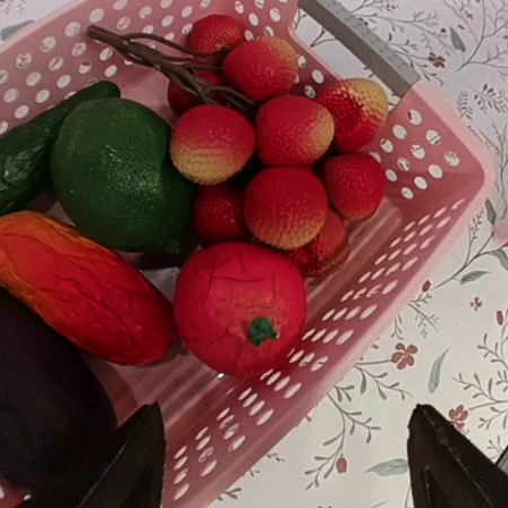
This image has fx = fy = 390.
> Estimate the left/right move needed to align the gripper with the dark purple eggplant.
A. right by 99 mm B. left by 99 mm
B. left by 99 mm
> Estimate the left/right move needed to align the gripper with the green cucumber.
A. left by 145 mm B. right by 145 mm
A. left by 145 mm
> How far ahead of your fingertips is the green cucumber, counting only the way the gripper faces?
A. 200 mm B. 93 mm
B. 93 mm
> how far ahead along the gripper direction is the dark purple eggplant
12 mm
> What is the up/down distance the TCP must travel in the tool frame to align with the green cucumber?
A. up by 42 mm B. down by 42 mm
A. up by 42 mm
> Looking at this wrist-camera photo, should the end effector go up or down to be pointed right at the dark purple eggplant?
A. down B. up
A. down
